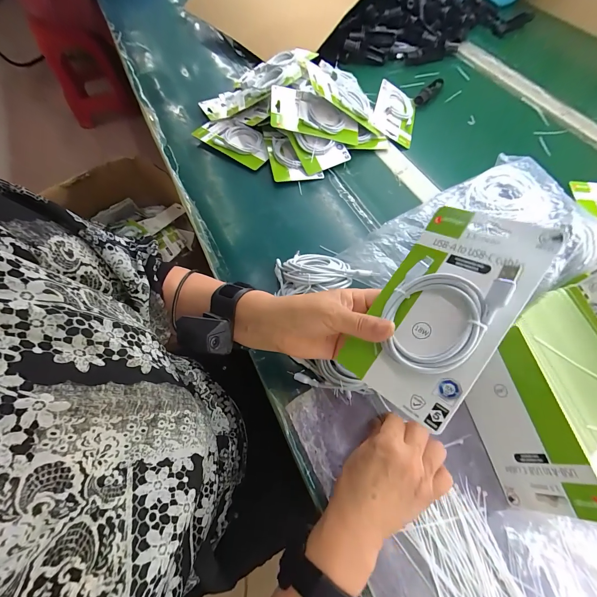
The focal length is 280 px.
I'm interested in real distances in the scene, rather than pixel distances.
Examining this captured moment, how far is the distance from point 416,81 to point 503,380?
0.773 metres

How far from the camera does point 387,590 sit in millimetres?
284

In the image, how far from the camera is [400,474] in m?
0.262

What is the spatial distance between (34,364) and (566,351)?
46.6 centimetres

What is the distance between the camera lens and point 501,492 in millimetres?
323

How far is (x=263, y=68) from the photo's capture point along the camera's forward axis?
663 mm

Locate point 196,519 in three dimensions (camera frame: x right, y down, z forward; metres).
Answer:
(-0.102, 0.222, 0.283)

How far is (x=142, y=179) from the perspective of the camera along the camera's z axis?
96.7 cm

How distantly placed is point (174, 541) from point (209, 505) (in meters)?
0.112

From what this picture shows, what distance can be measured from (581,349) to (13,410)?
1.582 feet

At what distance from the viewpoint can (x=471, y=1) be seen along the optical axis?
0.781 meters

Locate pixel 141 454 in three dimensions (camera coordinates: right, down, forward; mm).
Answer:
(-120, 119, 215)

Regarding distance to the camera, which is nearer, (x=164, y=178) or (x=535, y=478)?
(x=535, y=478)

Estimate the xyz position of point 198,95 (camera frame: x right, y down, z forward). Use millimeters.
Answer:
(-256, -521, 722)

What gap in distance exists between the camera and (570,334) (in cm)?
30.9

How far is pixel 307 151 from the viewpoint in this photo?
556mm

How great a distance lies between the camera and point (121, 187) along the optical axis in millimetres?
994

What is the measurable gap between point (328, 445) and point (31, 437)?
0.929 ft

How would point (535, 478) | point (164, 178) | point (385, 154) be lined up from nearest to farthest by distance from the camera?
point (535, 478), point (385, 154), point (164, 178)

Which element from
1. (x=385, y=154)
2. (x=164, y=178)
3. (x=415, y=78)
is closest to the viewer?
(x=385, y=154)

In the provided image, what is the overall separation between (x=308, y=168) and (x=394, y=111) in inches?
9.86

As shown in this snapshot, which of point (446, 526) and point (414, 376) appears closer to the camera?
point (414, 376)

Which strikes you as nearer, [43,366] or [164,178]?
[43,366]
